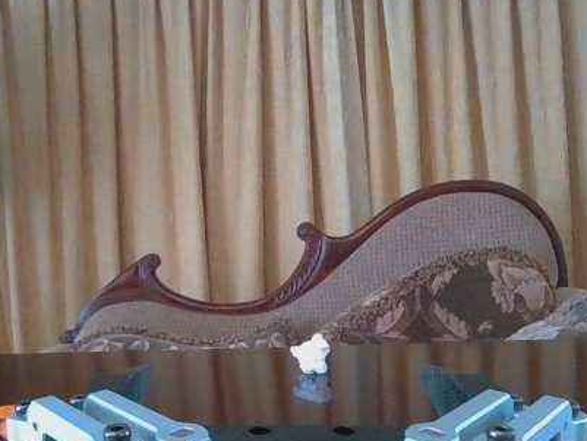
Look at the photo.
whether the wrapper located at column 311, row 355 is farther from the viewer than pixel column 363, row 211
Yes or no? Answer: No.
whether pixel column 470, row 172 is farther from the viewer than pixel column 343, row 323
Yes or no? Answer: Yes.
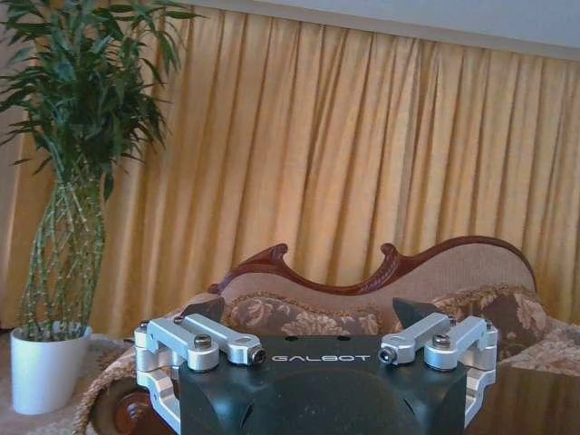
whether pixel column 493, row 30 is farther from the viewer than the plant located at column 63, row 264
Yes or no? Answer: Yes.
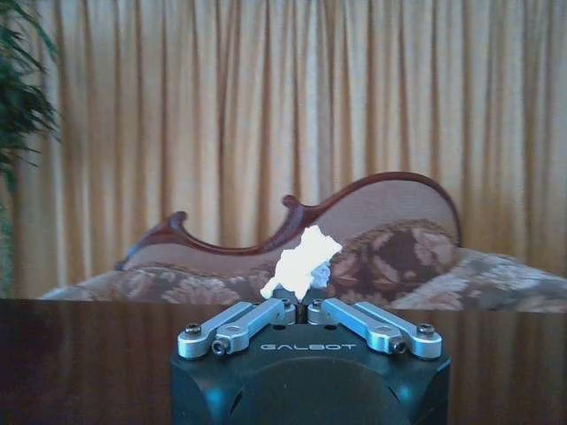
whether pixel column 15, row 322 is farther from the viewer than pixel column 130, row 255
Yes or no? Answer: No.
